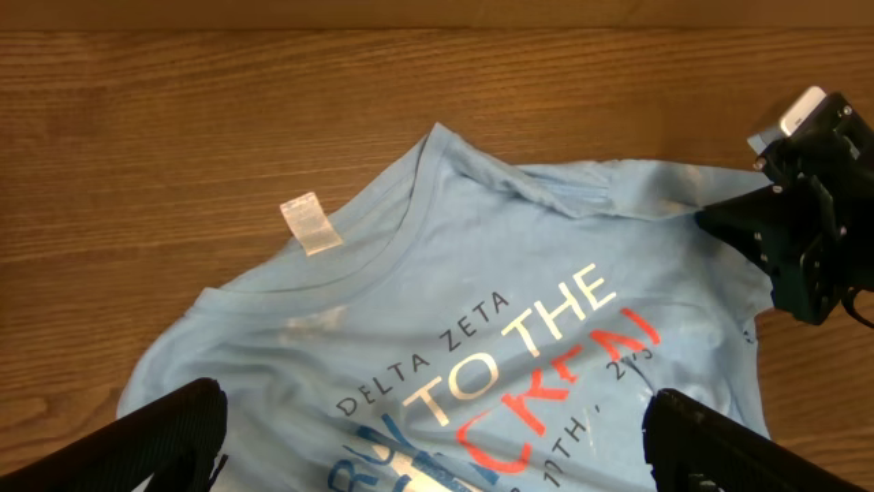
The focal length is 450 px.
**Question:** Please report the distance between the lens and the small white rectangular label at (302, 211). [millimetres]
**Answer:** 325 mm or so.

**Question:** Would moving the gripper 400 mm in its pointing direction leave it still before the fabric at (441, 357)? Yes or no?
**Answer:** no

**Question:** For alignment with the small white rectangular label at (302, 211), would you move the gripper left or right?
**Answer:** The answer is left.

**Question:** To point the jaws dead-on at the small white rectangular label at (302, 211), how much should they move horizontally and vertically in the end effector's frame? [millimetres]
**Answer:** It's 99 mm left and 47 mm down in the gripper's frame.

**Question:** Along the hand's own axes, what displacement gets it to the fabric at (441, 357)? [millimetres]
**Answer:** Using the gripper's own axes, the move from the fingertips to the fabric at (441, 357) is 3 mm right, 139 mm down and 181 mm forward.

